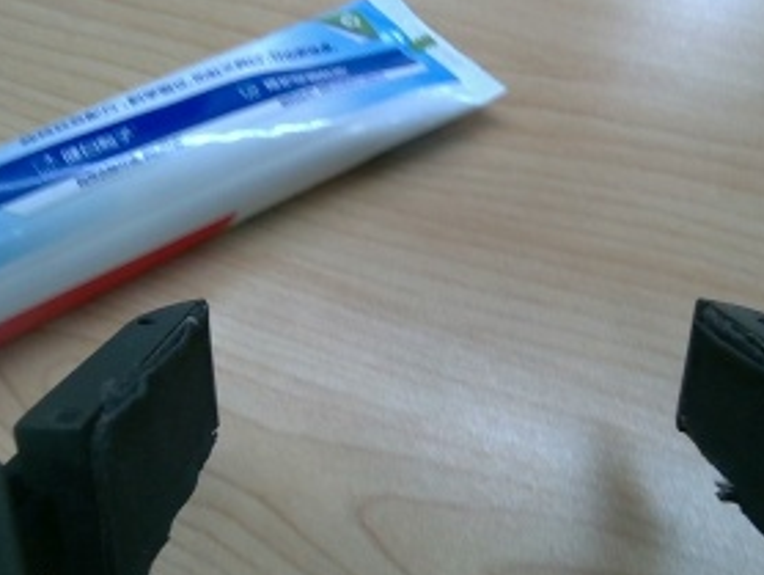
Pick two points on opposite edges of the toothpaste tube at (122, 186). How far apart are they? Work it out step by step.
Physical size ≈ 3.8 cm
Edges: (85, 110), (159, 260)
Apparent size = √((159 − 85)² + (260 − 110)²) = 167 px
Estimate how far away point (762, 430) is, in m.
0.076
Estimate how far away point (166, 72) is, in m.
0.188
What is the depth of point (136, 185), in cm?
13.0
